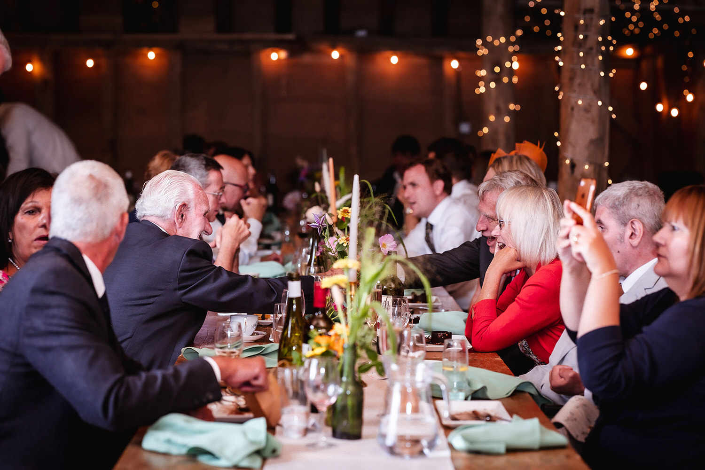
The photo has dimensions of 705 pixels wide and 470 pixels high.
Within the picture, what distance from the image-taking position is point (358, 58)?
31.2 ft

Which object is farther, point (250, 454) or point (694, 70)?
point (694, 70)

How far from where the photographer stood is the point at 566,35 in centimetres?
416

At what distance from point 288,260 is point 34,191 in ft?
6.05

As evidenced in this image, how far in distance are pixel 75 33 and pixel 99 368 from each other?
9.12 meters

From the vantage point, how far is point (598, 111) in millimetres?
4039

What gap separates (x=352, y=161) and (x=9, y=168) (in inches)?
222

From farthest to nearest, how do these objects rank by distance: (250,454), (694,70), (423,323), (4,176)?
1. (694,70)
2. (4,176)
3. (423,323)
4. (250,454)

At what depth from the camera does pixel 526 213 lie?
7.89 feet

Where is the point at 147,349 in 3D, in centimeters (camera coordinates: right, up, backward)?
(-69, -39, -227)

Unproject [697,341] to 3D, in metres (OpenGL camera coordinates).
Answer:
(0.75, -0.23, -1.46)

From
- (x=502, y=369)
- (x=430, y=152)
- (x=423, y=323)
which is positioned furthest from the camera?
(x=430, y=152)

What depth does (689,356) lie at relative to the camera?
4.79 feet

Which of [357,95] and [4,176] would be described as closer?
[4,176]

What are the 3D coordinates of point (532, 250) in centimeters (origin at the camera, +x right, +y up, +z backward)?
(65, -6, -241)

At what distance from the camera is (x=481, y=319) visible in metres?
2.34

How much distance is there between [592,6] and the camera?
13.2 ft

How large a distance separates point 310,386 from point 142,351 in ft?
3.54

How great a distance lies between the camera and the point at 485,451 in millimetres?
1365

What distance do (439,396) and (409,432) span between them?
0.40 m

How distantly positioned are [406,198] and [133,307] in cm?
263

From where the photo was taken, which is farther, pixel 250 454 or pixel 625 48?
pixel 625 48

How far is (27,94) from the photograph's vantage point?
30.4 feet
